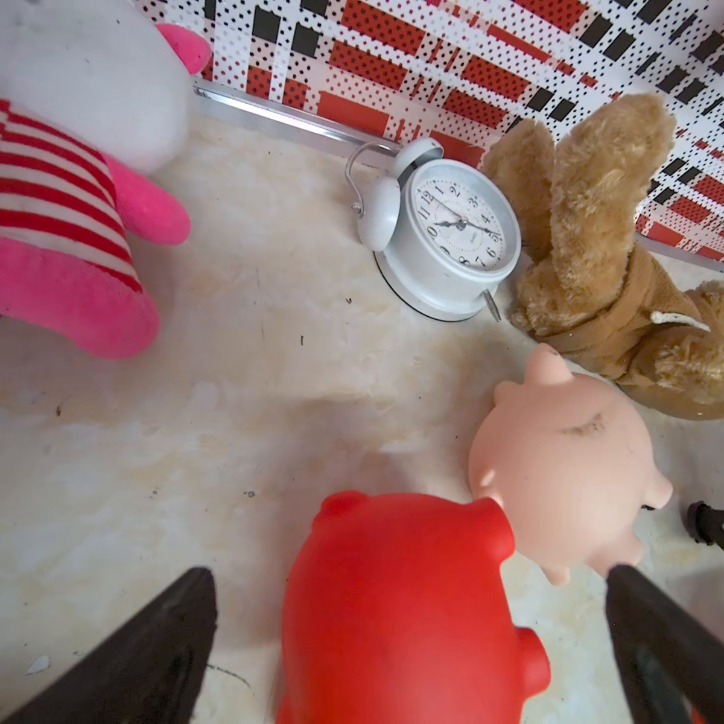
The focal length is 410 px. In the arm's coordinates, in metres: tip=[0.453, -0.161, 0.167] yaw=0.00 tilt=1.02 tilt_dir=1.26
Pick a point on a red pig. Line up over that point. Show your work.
Red pig: at (400, 613)
Going straight down, the gripper lands at: (317, 586)
Offset right in the image ≈ 0.026 m
Offset up in the image ≈ -0.009 m
Image right, in the arm's axes = (cos(yaw), sin(yaw)) = (cos(0.00), sin(0.00)) = (1.000, 0.000)
Image up, in the arm's axes = (-sin(yaw), cos(yaw)) = (0.000, 1.000)
Move = offset right · image right + offset up · image up = 0.026 · (1.000, 0.000) + (-0.009) · (0.000, 1.000) = (0.026, -0.009) m
Target = tip + move = (0.453, -0.161) + (0.026, -0.009) = (0.479, -0.170) m
Distance to move = √(0.026² + (-0.009)²) = 0.028 m
Lined up already (within 0.02 m)? 0.028 ≥ 0.02, so no
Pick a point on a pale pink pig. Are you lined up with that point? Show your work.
Pale pink pig: at (569, 469)
Going straight down, the gripper lands at: (317, 586)
Offset right in the image ≈ 0.133 m
Offset up in the image ≈ 0.053 m
Image right, in the arm's axes = (cos(yaw), sin(yaw)) = (cos(0.00), sin(0.00)) = (1.000, 0.000)
Image up, in the arm's axes = (-sin(yaw), cos(yaw)) = (0.000, 1.000)
Move = offset right · image right + offset up · image up = 0.133 · (1.000, 0.000) + 0.053 · (0.000, 1.000) = (0.133, 0.053) m
Target = tip + move = (0.453, -0.161) + (0.133, 0.053) = (0.586, -0.108) m
Distance to move = √(0.133² + 0.053²) = 0.143 m
Lined up (within 0.02 m)? 0.143 ≥ 0.02, so no
